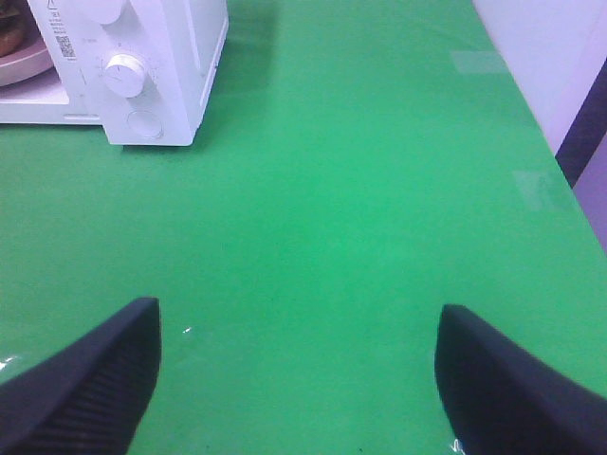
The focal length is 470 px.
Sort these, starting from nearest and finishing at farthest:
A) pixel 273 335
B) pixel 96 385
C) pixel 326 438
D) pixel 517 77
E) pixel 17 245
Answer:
pixel 96 385
pixel 326 438
pixel 273 335
pixel 17 245
pixel 517 77

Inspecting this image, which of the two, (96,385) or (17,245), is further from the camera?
(17,245)

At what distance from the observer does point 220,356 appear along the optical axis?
1.221 ft

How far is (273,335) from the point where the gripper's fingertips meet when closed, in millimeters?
274

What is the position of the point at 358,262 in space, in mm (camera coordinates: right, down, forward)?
(50, 48, 432)

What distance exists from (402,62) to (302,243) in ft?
1.133

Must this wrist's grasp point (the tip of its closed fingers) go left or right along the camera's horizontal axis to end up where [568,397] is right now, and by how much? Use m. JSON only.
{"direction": "right", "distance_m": 0.045}

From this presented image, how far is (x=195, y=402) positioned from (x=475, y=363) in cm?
29.1

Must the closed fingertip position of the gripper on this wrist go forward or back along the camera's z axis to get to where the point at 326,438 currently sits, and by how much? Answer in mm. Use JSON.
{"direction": "forward", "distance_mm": 211}

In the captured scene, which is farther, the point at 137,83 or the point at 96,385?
the point at 137,83

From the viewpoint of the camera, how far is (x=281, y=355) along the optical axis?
1.218 ft

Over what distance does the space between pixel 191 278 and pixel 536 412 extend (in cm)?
36.6

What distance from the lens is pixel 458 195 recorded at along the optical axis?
488mm

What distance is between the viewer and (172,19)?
0.448m

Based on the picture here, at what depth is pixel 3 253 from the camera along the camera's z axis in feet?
1.460

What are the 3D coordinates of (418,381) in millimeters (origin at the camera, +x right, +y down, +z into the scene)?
(86, 129, 357)

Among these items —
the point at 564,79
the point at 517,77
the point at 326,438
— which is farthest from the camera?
the point at 517,77

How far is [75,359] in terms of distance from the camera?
0.081 metres

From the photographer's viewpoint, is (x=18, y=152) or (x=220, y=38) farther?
(x=220, y=38)

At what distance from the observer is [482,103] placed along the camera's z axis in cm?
59.1

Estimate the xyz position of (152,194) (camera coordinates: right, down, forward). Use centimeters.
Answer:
(-15.7, -1.6, 49.4)

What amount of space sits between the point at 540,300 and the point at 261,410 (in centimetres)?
24.7

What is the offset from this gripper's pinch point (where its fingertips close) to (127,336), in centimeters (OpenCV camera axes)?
(-3.4, -0.7, -2.9)

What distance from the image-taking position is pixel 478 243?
0.446m

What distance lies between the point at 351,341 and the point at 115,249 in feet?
0.768

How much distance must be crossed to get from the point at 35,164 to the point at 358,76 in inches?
15.96

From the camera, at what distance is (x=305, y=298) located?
406 mm
